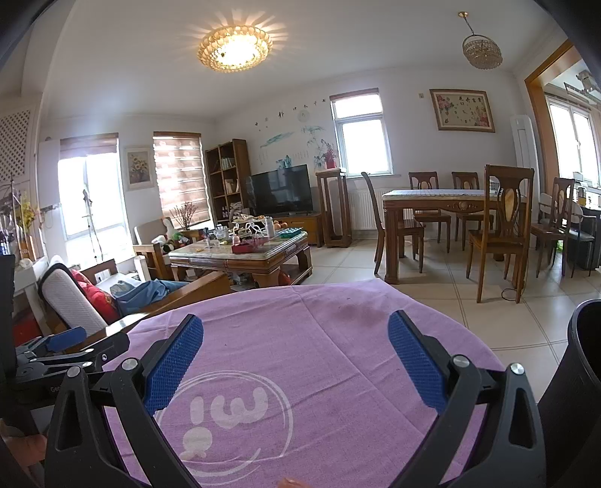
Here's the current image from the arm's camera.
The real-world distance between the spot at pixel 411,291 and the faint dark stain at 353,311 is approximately 1.7 m.
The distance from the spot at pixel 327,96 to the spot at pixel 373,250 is 2.6 m.
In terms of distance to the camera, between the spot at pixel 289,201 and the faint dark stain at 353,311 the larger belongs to the spot at pixel 289,201.
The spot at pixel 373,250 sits 3.0 m from the camera.
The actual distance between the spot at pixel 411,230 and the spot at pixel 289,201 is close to 2.2 m.
